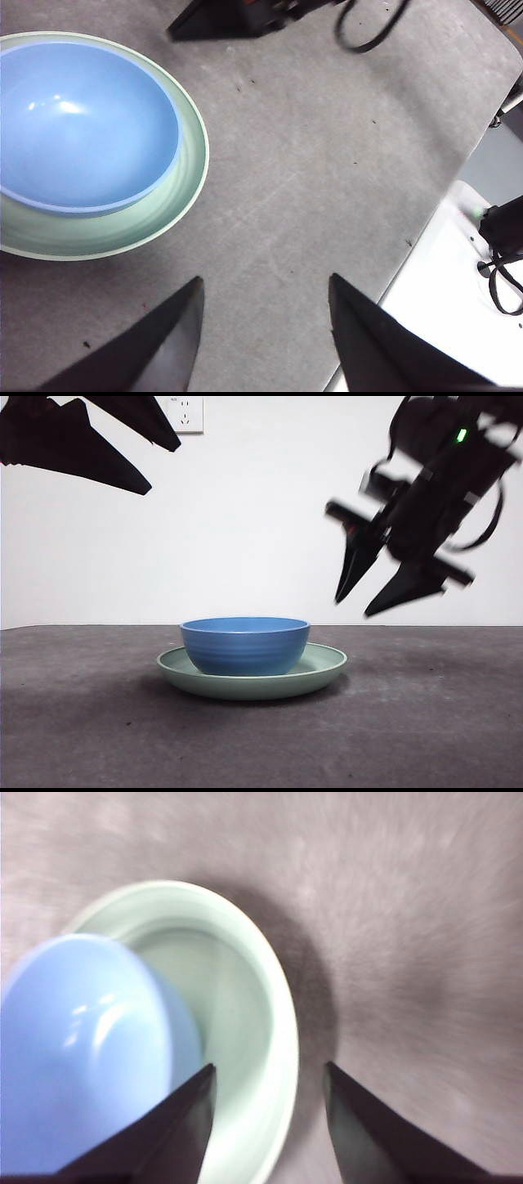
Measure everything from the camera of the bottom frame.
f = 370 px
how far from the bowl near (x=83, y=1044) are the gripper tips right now 159 mm
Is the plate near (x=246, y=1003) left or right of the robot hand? left
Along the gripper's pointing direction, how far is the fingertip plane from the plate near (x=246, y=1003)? 78 mm
